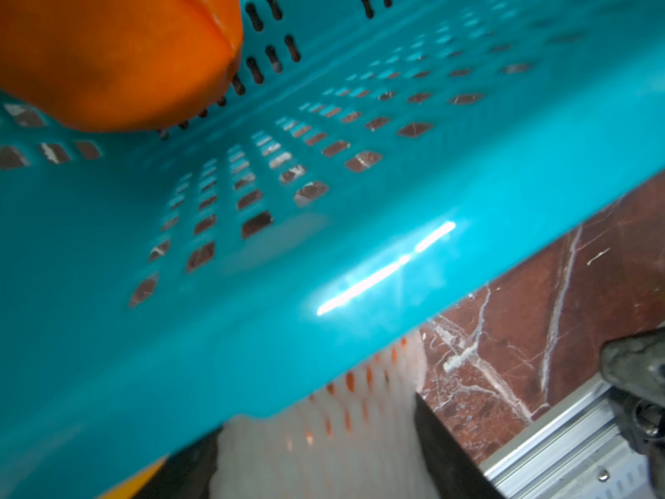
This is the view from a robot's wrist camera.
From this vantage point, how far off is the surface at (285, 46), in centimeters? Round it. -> Roughly 11 centimeters.
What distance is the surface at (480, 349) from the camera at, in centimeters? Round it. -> Roughly 18 centimeters from the viewpoint.
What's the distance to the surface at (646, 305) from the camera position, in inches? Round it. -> Around 8 inches.
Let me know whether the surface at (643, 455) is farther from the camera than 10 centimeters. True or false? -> True
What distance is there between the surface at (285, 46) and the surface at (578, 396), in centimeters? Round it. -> Estimated: 29 centimeters.
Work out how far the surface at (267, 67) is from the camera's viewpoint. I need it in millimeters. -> Estimated at 115 millimeters.
